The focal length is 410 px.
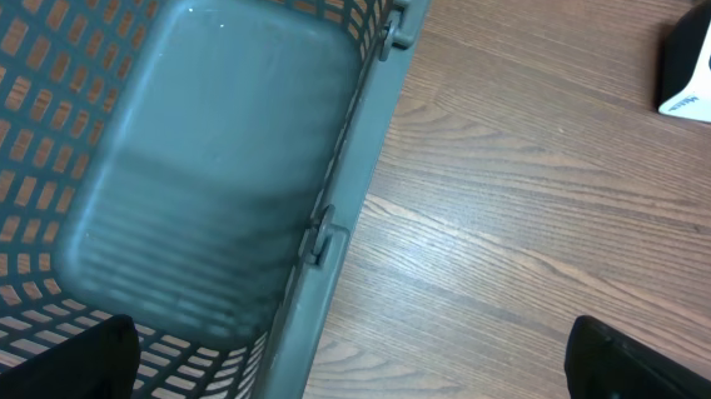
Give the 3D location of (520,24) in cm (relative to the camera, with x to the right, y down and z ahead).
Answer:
(19.9, -21.2, 49.1)

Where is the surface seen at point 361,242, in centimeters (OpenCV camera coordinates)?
(0.6, 4.6, 44.5)

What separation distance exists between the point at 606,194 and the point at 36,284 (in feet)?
1.95

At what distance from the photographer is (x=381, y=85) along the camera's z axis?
0.18 m

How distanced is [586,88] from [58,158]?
0.57 m

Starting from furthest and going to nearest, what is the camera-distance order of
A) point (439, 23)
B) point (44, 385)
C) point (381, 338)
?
point (439, 23) → point (381, 338) → point (44, 385)

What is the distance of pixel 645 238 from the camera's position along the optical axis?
466 mm

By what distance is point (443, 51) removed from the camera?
1.575 feet

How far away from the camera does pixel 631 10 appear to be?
50.2 cm

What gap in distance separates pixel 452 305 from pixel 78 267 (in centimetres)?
39.0

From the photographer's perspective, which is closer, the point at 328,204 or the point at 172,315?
the point at 328,204

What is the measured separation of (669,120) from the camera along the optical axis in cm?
48.7

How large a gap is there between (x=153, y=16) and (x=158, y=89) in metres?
0.07

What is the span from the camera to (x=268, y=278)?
0.41m

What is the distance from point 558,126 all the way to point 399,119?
0.614 feet

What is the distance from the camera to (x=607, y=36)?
496 mm

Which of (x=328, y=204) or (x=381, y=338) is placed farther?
(x=381, y=338)

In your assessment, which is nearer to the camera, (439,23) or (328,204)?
(328,204)

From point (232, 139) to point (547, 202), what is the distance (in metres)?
0.36

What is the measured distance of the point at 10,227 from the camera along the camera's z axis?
1.095ft

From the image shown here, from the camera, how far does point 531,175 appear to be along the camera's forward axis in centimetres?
46.7

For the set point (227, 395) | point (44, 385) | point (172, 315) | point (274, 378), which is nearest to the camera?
point (44, 385)

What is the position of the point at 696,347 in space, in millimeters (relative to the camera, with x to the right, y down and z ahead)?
(376, 163, 454)
